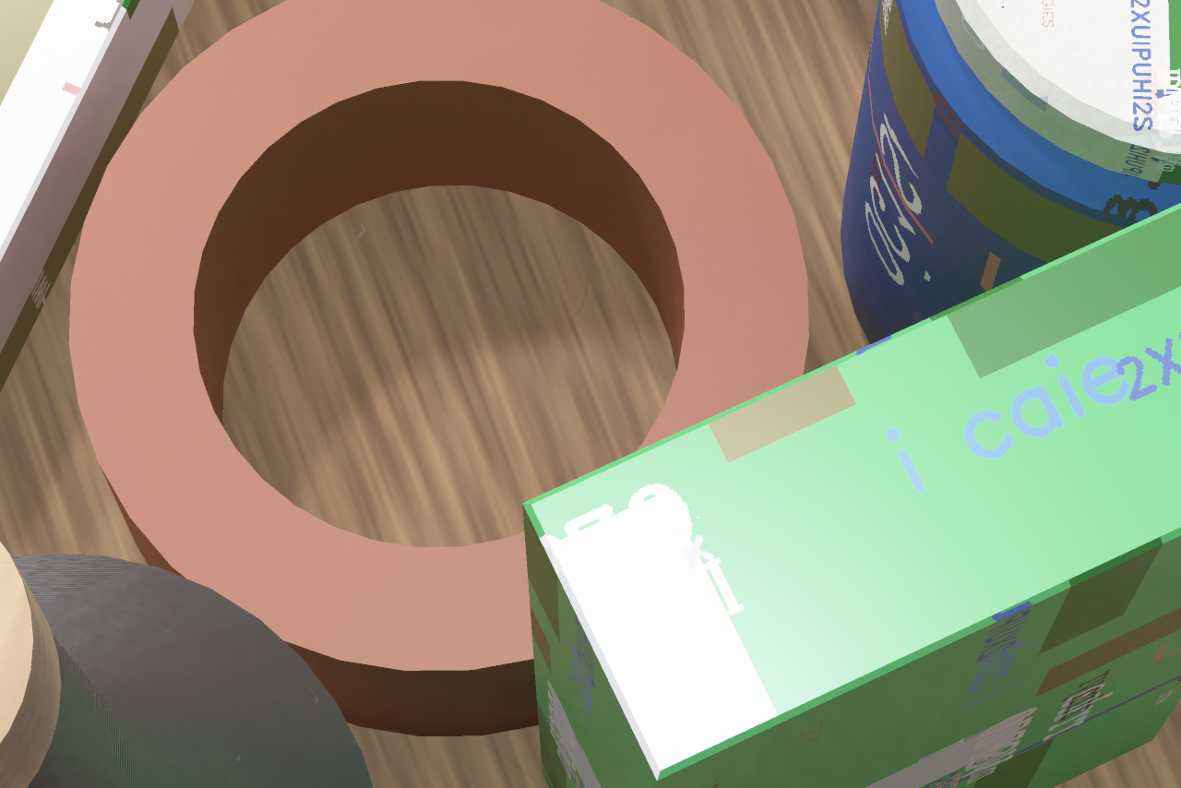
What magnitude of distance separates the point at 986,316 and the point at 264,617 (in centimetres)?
15.4

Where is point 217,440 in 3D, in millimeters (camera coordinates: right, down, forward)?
(-57, 7, 583)

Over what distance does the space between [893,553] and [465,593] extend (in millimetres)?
133

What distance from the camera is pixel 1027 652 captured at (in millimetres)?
483

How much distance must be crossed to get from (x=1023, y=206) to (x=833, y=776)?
0.083m

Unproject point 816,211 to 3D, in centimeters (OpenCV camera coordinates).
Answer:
(3.8, -3.1, 64.4)

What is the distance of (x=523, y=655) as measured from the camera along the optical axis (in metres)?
0.573

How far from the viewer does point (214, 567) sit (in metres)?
0.577

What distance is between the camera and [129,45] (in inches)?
24.68

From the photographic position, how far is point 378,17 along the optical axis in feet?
1.978

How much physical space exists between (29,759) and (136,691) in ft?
0.204

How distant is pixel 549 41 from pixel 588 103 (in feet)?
0.040

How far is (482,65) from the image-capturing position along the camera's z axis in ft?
1.970

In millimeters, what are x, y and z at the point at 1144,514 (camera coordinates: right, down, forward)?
(66, 14, 456)

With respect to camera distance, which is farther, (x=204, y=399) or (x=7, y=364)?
(x=7, y=364)

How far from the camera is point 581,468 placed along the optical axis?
2.071 ft

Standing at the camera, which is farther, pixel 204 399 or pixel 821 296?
pixel 821 296

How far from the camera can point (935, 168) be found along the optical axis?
1.767ft

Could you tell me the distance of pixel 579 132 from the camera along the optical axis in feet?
1.978

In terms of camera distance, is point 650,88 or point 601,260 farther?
point 601,260
